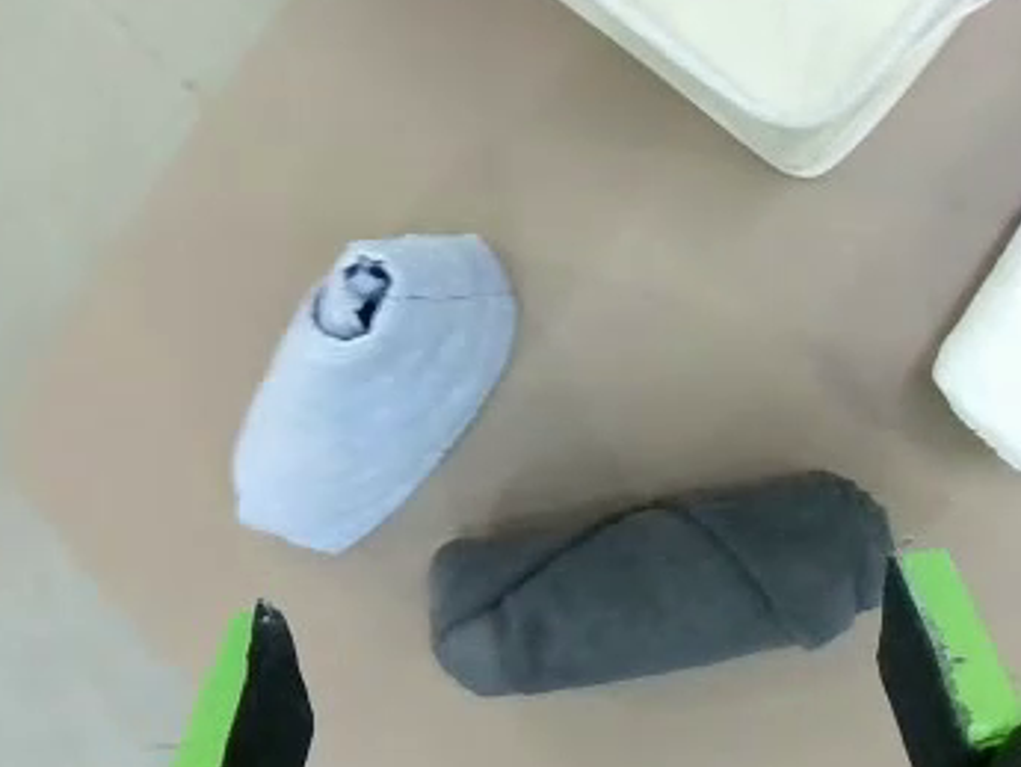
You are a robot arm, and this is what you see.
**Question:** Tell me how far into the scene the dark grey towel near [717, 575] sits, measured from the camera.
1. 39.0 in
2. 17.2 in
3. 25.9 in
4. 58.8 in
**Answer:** 2.

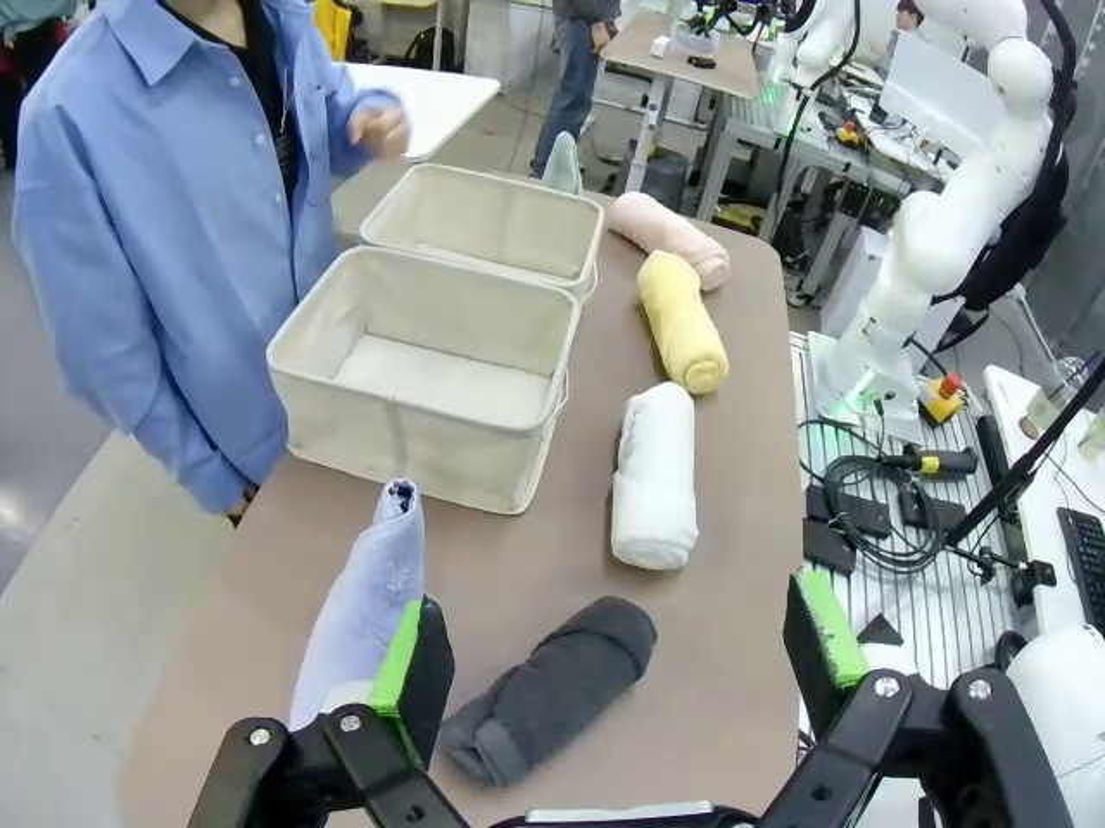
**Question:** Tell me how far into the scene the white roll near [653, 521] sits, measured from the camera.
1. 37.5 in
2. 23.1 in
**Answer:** 2.

